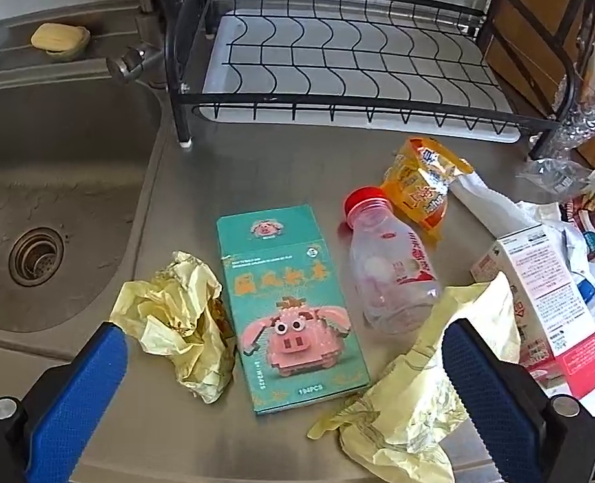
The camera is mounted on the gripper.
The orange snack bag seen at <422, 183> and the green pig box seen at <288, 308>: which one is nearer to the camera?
the green pig box
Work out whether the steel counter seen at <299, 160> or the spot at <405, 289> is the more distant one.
the steel counter seen at <299, 160>
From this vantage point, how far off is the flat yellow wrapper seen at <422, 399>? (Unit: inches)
9 inches
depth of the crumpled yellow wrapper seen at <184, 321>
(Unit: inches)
10 inches
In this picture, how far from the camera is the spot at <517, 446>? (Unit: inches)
3 inches
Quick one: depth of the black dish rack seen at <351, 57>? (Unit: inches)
17 inches
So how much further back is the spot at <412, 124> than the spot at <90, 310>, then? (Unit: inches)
3 inches
